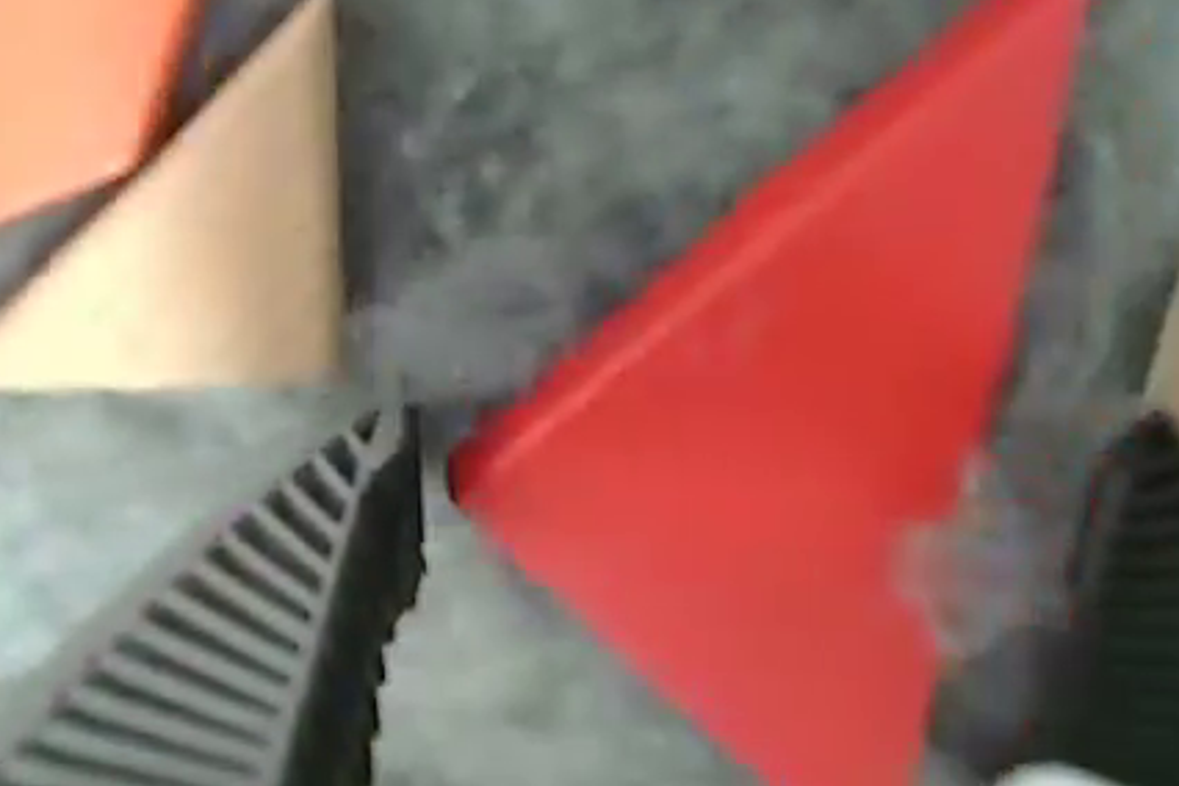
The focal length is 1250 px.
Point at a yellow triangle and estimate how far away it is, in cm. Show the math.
Pixel: (206, 283)
Endpoints: (131, 182), (326, 374)
Size in pixels = sqrt((326 - 131)^2 + (374 - 182)^2) = 274 px
Real size ≈ 2.3 cm
Distance = focal length * real size / size in pixels = 1250 * 2.3 / 274 = 10.5 cm
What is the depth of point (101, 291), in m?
0.10
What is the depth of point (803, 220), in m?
0.11
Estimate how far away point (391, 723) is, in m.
0.14
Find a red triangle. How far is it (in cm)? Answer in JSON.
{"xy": [709, 482], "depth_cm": 11.6}
